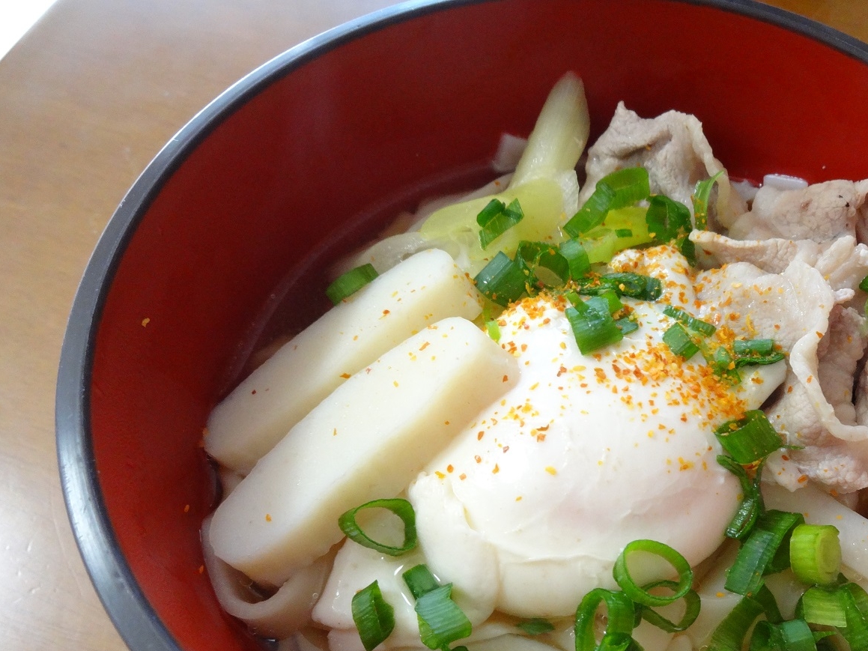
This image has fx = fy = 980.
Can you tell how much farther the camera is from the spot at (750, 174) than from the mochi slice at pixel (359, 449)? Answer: approximately 53 mm
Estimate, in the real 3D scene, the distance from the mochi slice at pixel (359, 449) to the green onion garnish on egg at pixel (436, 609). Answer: approximately 26 mm
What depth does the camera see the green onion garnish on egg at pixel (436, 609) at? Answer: approximately 136 mm
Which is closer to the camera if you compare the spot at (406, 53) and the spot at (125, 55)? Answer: the spot at (406, 53)
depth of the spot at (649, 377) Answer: approximately 147 mm
